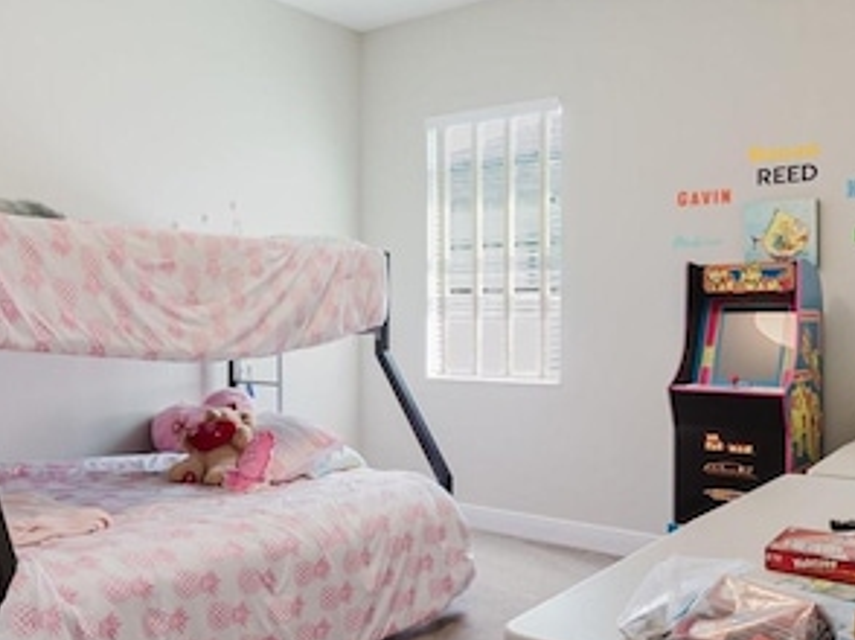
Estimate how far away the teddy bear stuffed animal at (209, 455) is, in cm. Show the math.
Endpoints: (228, 406), (196, 485)
True size ≈ 31.6 cm
Apparent size = sqrt((228 - 196)^2 + (485 - 406)^2) = 85 px
Focal length ≈ 880 px
Distance from the camera = focal length * true size / apparent size = 880 * 31.6 / 85 = 327.2 cm
